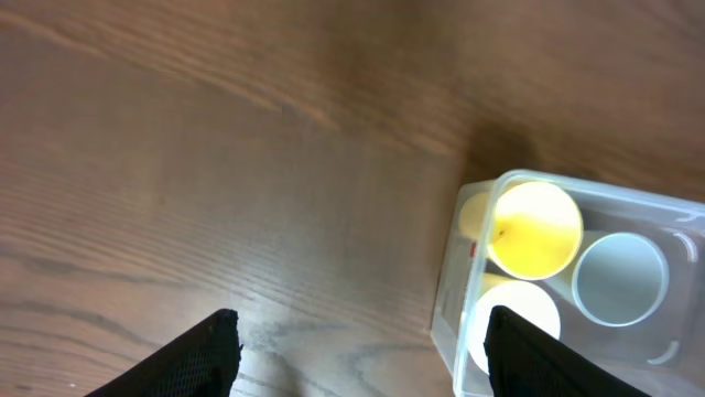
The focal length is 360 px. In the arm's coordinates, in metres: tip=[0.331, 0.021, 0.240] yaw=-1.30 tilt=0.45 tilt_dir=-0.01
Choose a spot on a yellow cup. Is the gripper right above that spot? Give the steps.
Yellow cup: pixel (537, 231)
Spot straight below the gripper: (320, 226)
Error right in the image ≈ 0.181 m
Error up in the image ≈ 0.003 m
Image right, in the arm's axes = (cos(yaw), sin(yaw)) = (cos(-1.30), sin(-1.30)) = (0.267, -0.964)
Image up, in the arm's axes = (-sin(yaw), cos(yaw)) = (0.964, 0.267)
Move = error right × image right + error up × image up = 0.181 × (0.267, -0.964) + 0.003 × (0.964, 0.267) = (0.051, -0.174) m
New position = tip + move = (0.331, 0.021) + (0.051, -0.174) = (0.382, -0.153) m
Distance to move = √(0.051² + (-0.174)²) = 0.181 m
Lined up (within 0.02 m)? 0.181 ≥ 0.02, so no
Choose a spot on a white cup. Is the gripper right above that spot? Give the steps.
White cup: pixel (613, 281)
Spot straight below the gripper: (320, 226)
Error right in the image ≈ 0.251 m
Error up in the image ≈ -0.042 m
Image right, in the arm's axes = (cos(yaw), sin(yaw)) = (cos(-1.30), sin(-1.30)) = (0.267, -0.964)
Image up, in the arm's axes = (-sin(yaw), cos(yaw)) = (0.964, 0.267)
Move = error right × image right + error up × image up = 0.251 × (0.267, -0.964) + (-0.042) × (0.964, 0.267) = (0.027, -0.253) m
New position = tip + move = (0.331, 0.021) + (0.027, -0.253) = (0.358, -0.232) m
Distance to move = √(0.027² + (-0.253)²) = 0.254 m
Lined up (within 0.02 m)? 0.254 ≥ 0.02, so no
